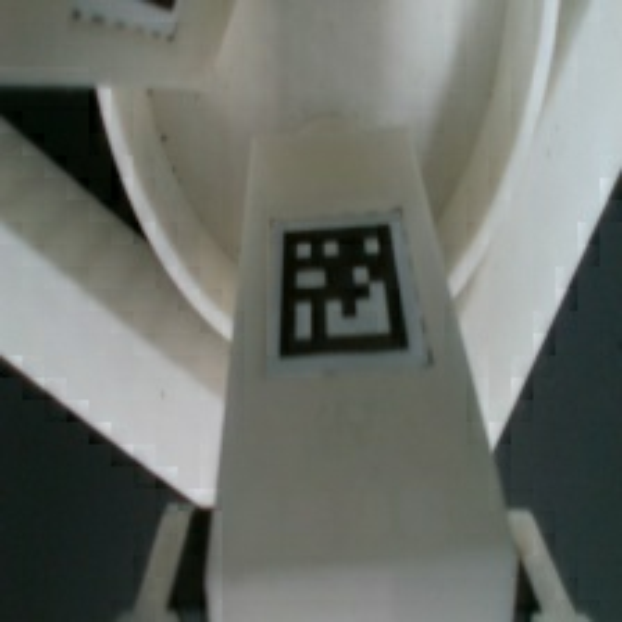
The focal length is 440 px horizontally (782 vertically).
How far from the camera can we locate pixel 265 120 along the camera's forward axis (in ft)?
0.395

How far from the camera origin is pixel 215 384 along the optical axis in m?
0.116

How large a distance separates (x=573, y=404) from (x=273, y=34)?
12.0cm

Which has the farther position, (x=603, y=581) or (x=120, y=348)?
(x=603, y=581)

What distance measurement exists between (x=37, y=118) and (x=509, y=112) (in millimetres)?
127

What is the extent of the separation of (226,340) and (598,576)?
0.148 meters

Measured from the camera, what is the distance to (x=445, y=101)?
0.382ft

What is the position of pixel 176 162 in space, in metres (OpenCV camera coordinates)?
(-0.037, -0.021, 0.116)

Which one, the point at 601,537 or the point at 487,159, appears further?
the point at 601,537

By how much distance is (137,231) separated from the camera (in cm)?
13.1

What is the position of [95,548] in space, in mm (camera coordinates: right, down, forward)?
(-81, 51, 163)

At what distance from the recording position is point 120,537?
0.162 meters

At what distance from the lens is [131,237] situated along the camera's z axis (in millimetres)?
127

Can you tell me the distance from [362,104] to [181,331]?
0.059 meters

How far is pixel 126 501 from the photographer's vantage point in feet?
0.520

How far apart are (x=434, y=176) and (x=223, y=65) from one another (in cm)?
5.9

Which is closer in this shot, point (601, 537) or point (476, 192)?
point (476, 192)

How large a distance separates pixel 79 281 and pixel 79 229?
12 mm

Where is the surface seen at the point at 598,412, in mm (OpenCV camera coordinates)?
(97, 20, 150)

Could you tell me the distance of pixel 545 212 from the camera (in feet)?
0.342

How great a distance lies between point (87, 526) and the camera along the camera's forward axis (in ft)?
0.528
